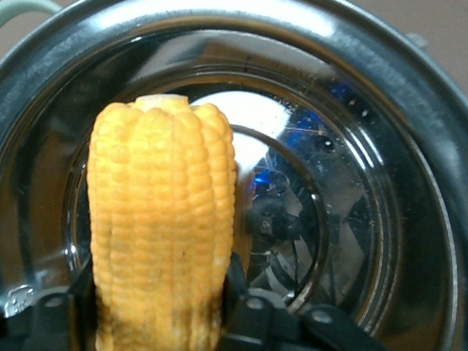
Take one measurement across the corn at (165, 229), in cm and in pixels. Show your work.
Real span ~ 4.8 cm
Edges: (91, 229), (232, 229)
Span in the image = 232 - 91 = 141 px
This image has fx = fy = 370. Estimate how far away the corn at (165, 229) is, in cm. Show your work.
Distance = focal length * real span / span in the image = 370 * 4.8 / 141 = 12.6 cm
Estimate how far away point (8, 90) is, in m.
0.165
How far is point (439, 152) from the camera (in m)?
0.133
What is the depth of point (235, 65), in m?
0.187
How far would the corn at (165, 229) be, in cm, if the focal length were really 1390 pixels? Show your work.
Distance = focal length * real span / span in the image = 1390 * 4.8 / 141 = 47.3 cm
